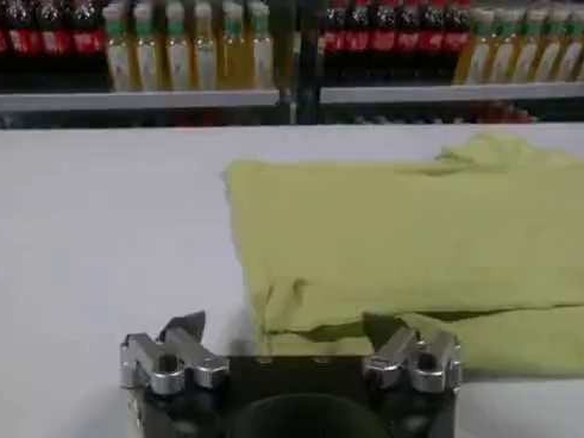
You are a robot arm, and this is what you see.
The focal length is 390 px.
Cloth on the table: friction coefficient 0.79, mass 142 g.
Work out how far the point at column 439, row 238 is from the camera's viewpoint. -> roughly 35 centimeters
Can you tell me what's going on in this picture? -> A robot gripper is positioned over a white table with a folded yellow-green cloth on it, and shelves of bottled drinks stand in the background.
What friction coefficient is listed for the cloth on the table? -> The cloth's listed friction coefficient is 0.79.
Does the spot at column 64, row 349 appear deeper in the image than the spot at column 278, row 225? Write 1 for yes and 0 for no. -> 0
